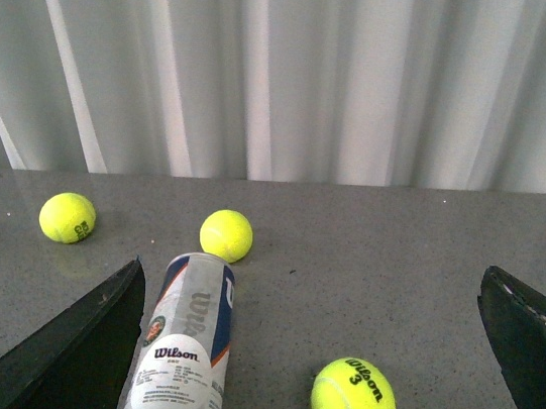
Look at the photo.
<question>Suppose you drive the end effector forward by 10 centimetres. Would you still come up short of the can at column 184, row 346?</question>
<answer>yes</answer>
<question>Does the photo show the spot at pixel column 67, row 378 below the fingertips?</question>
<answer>yes</answer>
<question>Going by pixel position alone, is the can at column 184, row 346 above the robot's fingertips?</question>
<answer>no</answer>
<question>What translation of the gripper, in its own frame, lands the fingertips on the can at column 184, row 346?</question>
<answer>79 millimetres to the left, 203 millimetres down, 136 millimetres forward</answer>
